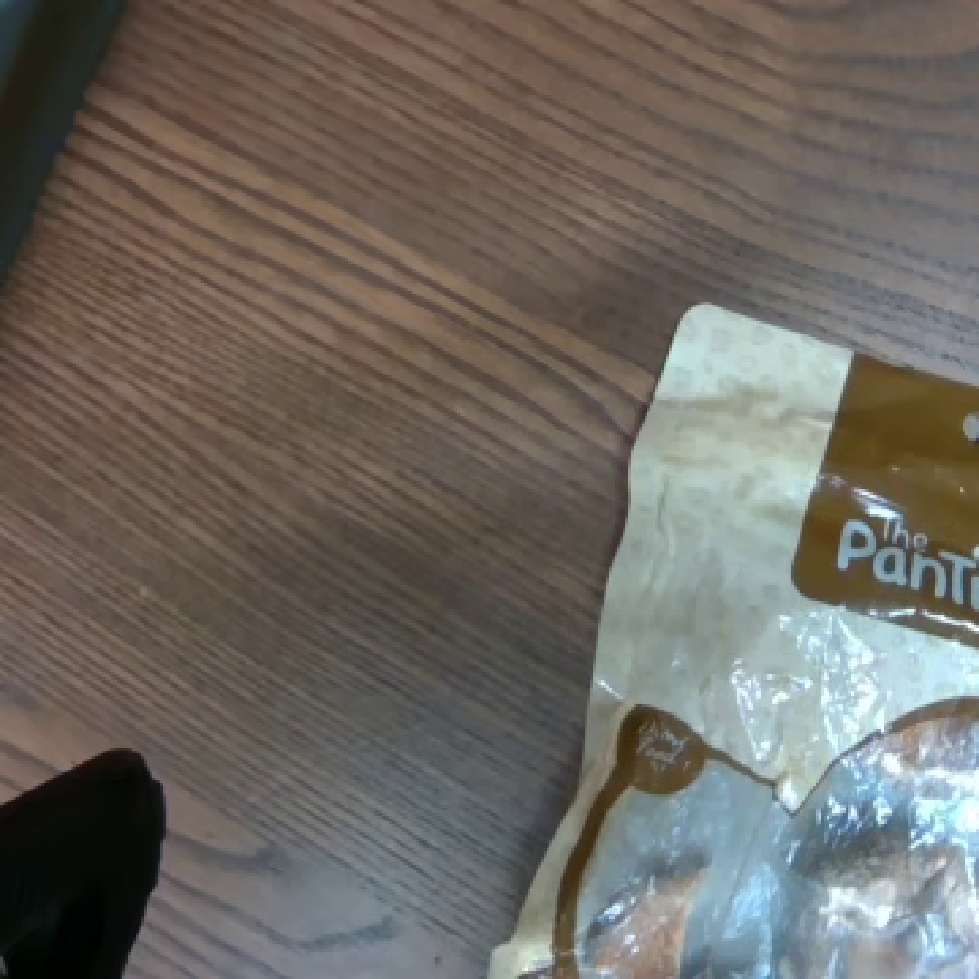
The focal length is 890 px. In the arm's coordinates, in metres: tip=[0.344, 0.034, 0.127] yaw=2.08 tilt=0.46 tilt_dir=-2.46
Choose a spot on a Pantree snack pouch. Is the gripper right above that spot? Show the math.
Pantree snack pouch: pixel (945, 596)
Going straight down, the gripper lands at: (650, 629)
Offset right in the image ≈ 0.065 m
Offset up in the image ≈ 0.010 m
Image right, in the arm's axes = (cos(yaw), sin(yaw)) = (cos(2.08), sin(2.08)) = (-0.487, 0.873)
Image up, in the arm's axes = (-sin(yaw), cos(yaw)) = (-0.873, -0.487)
Move = offset right × image right + offset up × image up = 0.065 × (-0.487, 0.873) + 0.010 × (-0.873, -0.487) = (-0.040, 0.052) m
Target = tip + move = (0.344, 0.034) + (-0.040, 0.052) = (0.304, 0.086) m
Distance to move = √((-0.040)² + 0.052²) = 0.066 m
Lined up (within 0.02 m)? 0.066 ≥ 0.02, so no
